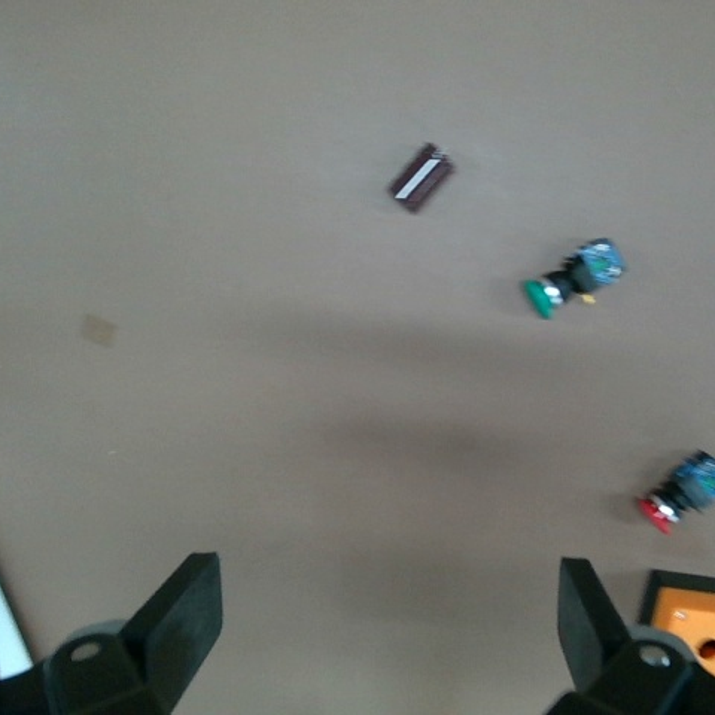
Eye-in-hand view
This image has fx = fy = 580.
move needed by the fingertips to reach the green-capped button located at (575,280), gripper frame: It's 132 mm to the right, 88 mm up and 323 mm forward.
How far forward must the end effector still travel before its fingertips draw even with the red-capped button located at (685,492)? About 335 mm along the axis.
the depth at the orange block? The depth is 497 mm.
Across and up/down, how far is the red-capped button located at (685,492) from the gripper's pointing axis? In the end effector's frame, pointing the fingers straight at the red-capped button located at (685,492) calls for a shift of 239 mm to the right and 98 mm down.
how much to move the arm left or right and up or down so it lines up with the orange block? Just 251 mm to the right and 210 mm down.
